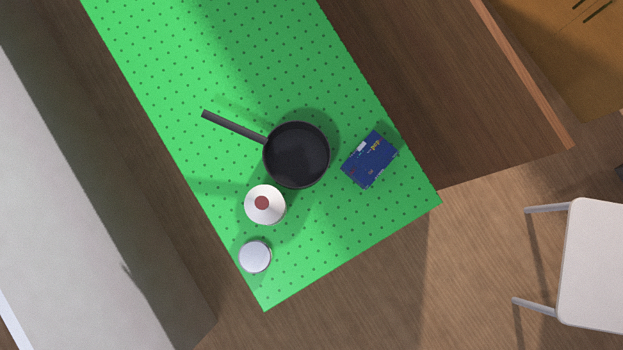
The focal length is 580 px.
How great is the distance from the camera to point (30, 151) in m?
1.483

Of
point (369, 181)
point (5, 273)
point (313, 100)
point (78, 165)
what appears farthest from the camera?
point (78, 165)

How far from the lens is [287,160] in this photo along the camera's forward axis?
152.9cm

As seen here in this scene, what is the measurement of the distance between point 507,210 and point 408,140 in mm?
573

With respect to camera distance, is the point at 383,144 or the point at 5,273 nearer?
the point at 5,273

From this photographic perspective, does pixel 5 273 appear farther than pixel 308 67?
No

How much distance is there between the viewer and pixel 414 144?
87.15 inches

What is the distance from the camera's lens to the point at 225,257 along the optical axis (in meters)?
2.427

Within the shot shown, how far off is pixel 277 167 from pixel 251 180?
0.256 feet

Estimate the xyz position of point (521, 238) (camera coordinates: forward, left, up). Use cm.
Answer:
(245.4, -88.1, -26.7)

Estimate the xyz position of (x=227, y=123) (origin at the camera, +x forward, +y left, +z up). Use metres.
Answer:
(1.425, 0.204, 0.125)

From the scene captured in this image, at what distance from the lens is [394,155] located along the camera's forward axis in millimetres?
1458

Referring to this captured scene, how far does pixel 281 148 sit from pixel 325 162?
120 mm

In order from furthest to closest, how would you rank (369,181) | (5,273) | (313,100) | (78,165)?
(78,165), (313,100), (369,181), (5,273)

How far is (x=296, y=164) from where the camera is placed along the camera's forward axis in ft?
5.013

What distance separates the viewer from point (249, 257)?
1472 millimetres

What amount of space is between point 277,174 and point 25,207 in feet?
1.955

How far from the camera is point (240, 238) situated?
151.1 centimetres

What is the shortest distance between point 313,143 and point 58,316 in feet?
2.405

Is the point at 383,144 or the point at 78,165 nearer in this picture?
the point at 383,144

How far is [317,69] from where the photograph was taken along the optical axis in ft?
5.113

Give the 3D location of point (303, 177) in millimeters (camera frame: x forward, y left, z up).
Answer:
(1525, 21, -6)

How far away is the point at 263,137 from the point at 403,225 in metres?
0.429
